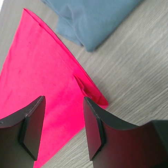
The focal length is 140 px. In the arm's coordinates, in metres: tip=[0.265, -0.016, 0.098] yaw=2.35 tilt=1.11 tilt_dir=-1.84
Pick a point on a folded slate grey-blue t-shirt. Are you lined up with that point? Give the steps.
Folded slate grey-blue t-shirt: pixel (93, 17)
Spot straight below the gripper: (103, 96)
Error right in the picture ≈ 0.006 m, ignoring height (the point only appears left of the landing spot because of the viewpoint)
Error up in the picture ≈ 0.107 m
Picture right, in the arm's axes = (cos(yaw), sin(yaw)) = (cos(2.35), sin(2.35)) = (-0.703, 0.711)
Picture up, in the arm's axes = (-sin(yaw), cos(yaw)) = (-0.711, -0.703)
Move = error right × picture right + error up × picture up = 0.006 × (-0.703, 0.711) + 0.107 × (-0.711, -0.703) = (-0.080, -0.071) m
New position = tip + move = (0.265, -0.016) + (-0.080, -0.071) = (0.185, -0.087) m
Distance to move = √((-0.080)² + (-0.071)²) = 0.107 m
Lined up (within 0.02 m)? 0.107 ≥ 0.02, so no
